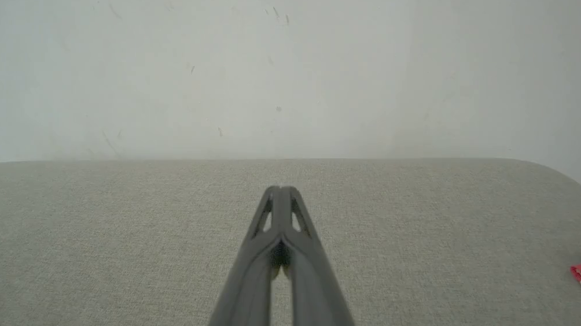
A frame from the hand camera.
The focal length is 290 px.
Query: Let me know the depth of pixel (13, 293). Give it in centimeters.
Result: 23.3 centimeters.
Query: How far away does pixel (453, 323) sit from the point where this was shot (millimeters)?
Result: 207 millimeters.
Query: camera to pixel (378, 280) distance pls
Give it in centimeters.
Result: 23.6 centimeters.
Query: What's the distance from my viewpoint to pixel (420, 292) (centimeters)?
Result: 22.7 centimeters.
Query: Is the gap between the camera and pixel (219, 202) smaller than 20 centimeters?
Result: No.
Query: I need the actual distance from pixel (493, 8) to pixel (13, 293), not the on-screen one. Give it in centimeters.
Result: 66.9 centimeters.
